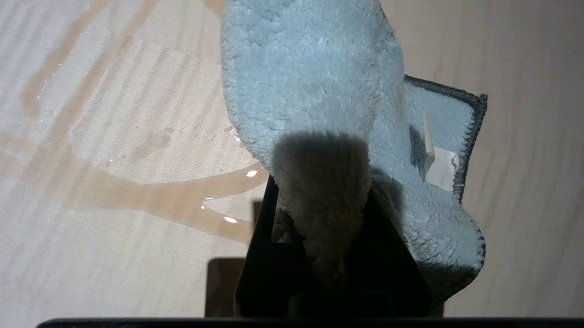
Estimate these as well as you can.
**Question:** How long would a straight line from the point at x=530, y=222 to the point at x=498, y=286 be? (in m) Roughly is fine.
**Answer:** 0.04 metres

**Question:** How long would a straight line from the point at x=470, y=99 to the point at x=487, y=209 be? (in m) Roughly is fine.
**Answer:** 0.06 metres

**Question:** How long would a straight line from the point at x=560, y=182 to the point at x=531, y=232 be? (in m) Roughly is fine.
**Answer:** 0.03 metres

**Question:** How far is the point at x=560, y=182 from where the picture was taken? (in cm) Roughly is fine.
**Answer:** 15 centimetres

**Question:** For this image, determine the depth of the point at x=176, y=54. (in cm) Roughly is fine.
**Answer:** 15 centimetres

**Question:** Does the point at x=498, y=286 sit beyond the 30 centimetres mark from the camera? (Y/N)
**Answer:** N

